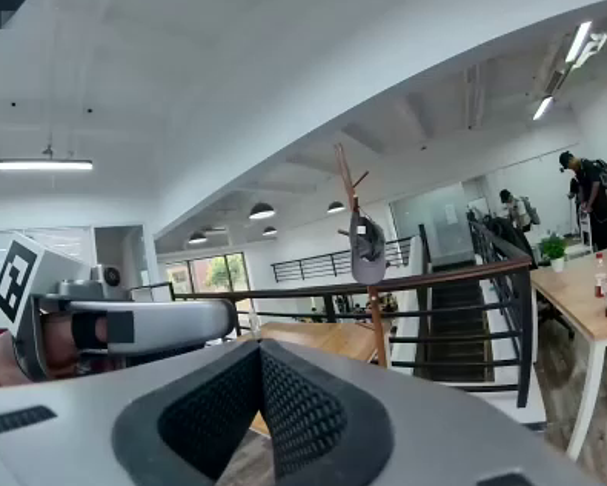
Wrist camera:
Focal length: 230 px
sensor-to-spot at pixel 165,411 distance	0.052 m
sensor-to-spot at pixel 332,382 distance	0.074 m
sensor-to-spot at pixel 97,282 distance	0.141 m
sensor-to-spot at pixel 242,362 distance	0.088 m
sensor-to-spot at pixel 211,437 distance	0.069 m
sensor-to-spot at pixel 343,360 distance	0.090 m
the spot at pixel 97,282 to the spot at pixel 165,411 straight line	0.154 m
